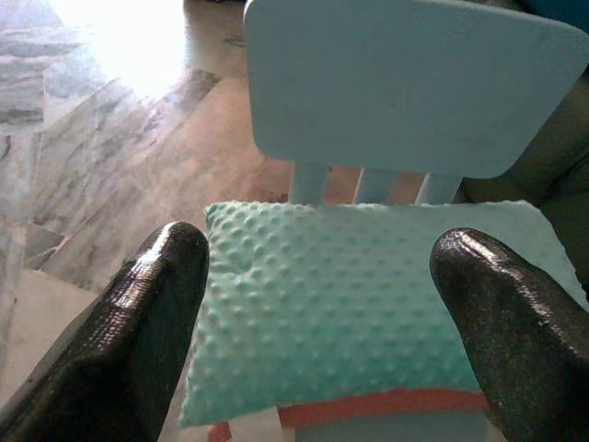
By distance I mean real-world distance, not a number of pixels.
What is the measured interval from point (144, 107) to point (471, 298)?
1.337m

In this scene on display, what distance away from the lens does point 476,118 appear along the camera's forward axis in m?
0.455

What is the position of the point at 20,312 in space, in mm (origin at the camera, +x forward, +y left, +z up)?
(793, 601, -201)

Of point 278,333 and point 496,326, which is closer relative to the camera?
point 496,326

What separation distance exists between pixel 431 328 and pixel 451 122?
251mm

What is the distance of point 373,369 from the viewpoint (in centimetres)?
35.5

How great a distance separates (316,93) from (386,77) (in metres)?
0.079

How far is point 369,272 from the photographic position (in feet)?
1.299

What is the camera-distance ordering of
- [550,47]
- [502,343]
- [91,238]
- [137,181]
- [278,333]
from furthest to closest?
1. [137,181]
2. [91,238]
3. [550,47]
4. [278,333]
5. [502,343]

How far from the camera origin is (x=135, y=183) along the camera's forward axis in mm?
1036

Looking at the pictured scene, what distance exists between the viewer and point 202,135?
1184mm

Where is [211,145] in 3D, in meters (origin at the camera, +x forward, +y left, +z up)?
(1.163, 0.277, 0.229)

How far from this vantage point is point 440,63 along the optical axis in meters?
0.408

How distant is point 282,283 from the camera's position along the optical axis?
0.381 m

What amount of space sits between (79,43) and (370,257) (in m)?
1.530

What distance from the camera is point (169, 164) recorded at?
3.592 feet

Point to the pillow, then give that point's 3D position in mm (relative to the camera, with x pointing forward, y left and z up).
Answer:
(341, 304), at (371, -42, -85)

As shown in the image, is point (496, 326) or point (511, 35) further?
point (511, 35)
